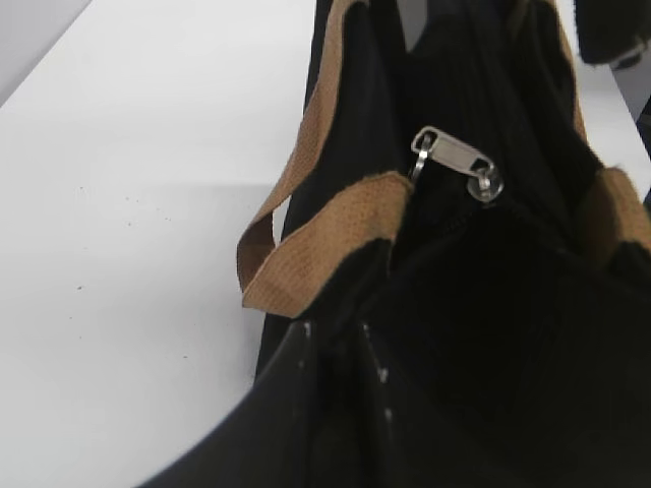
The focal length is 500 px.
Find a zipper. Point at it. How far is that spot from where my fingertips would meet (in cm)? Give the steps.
Where the fingertips would meet: at (337, 375), depth ~ 12.0 cm
Zipper: at (432, 144), depth ~ 13.7 cm
Ahead = object depth - fingertip depth = 13.7 - 12.0 = 1.7 cm
Right of the fingertips ~ 2.7 cm
Down from the fingertips ~ -5.8 cm
Total distance = sqrt(ahead**2 + right**2 + down**2) = sqrt(1.7**2 + 2.7**2 + (-5.8)**2) = 6.6 cm
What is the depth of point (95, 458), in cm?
27.3
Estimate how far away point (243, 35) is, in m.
0.567
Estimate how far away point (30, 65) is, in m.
0.577
